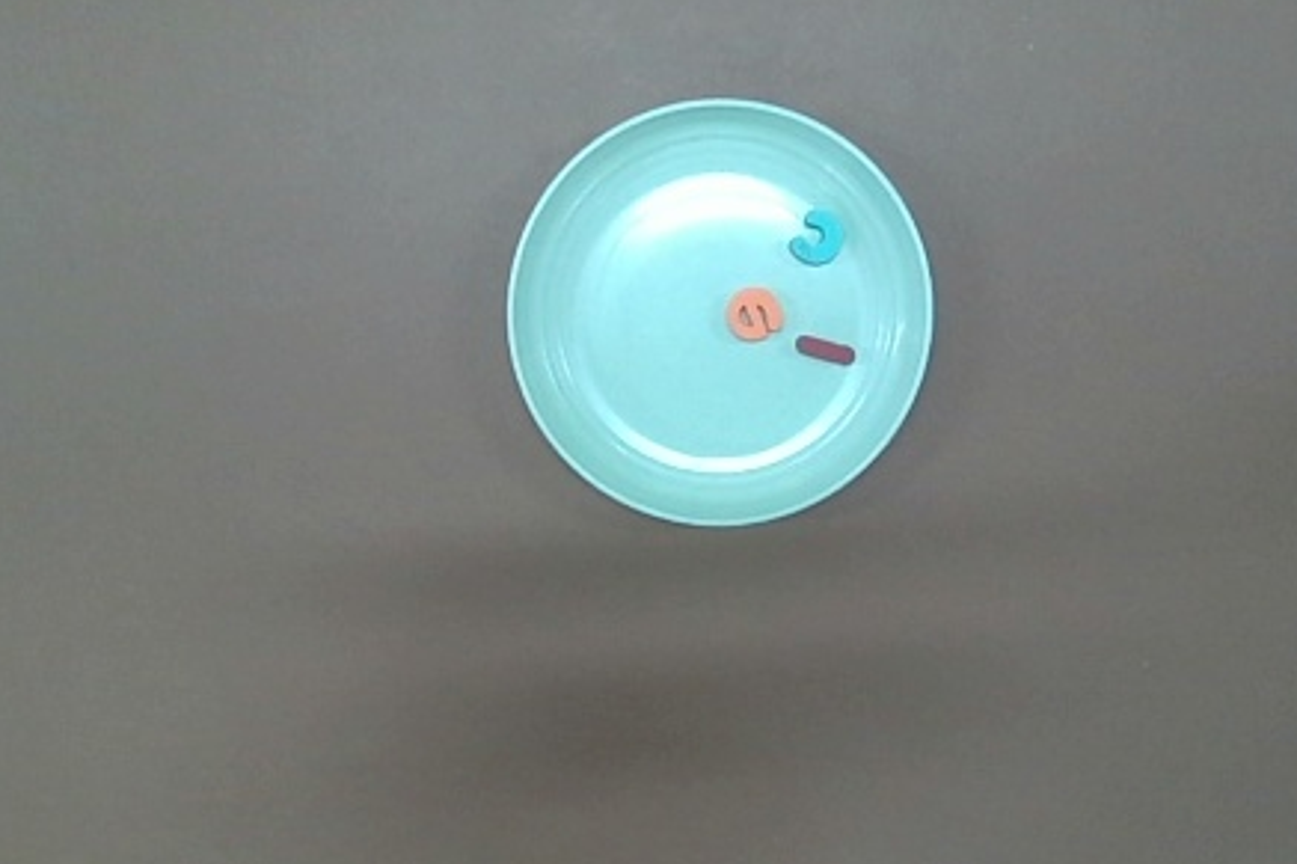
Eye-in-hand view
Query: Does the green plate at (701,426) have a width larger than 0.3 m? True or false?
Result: False.
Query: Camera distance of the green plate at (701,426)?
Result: Looks like 56.1 cm.
